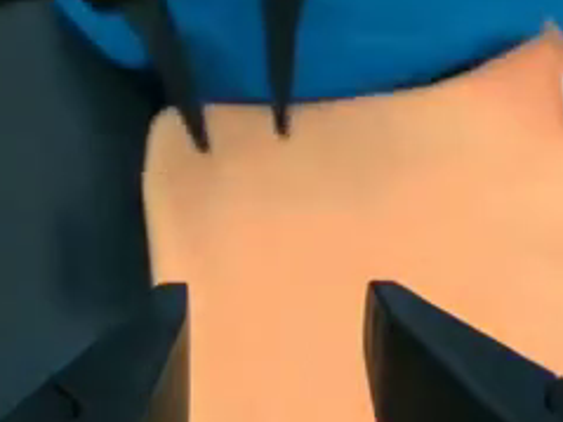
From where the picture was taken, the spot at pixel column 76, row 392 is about 7.1 cm away.
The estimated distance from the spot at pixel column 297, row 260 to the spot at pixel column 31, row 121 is 15.4 cm.
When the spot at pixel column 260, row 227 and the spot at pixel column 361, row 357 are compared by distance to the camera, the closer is the spot at pixel column 361, row 357.
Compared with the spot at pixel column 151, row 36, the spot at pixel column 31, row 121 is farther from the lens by 9.6 cm.
